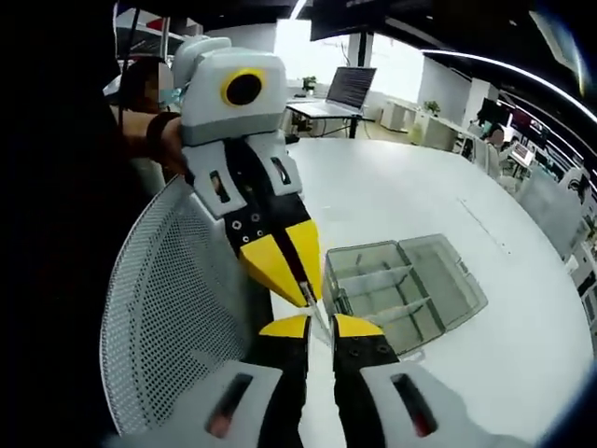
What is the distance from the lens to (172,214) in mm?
174

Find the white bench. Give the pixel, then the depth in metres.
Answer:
(410, 201), 0.463 metres

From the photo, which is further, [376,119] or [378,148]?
[376,119]

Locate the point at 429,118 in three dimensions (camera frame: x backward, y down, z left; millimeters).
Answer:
(-2835, -2085, -2181)

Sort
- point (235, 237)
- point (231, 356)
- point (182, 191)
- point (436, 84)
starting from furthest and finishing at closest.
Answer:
point (436, 84) > point (182, 191) > point (231, 356) > point (235, 237)

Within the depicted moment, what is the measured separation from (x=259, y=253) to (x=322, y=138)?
0.764 metres

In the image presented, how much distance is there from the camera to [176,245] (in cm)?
17.0

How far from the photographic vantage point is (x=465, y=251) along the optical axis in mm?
342

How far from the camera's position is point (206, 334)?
0.517 feet

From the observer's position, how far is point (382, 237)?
0.358m

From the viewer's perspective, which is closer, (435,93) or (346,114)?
(346,114)

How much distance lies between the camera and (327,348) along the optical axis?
0.682ft

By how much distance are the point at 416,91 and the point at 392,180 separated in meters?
5.041

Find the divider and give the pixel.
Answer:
(315,315)

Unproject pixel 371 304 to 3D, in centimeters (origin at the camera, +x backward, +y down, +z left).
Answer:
(-25.5, 10.8, -8.1)

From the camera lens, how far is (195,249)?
195 millimetres

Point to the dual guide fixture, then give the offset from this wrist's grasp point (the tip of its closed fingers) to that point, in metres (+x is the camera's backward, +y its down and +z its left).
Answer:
[401,291], offset (-0.141, 0.042, -0.122)

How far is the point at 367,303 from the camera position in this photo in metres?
0.256

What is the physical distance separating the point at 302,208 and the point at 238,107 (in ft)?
0.266
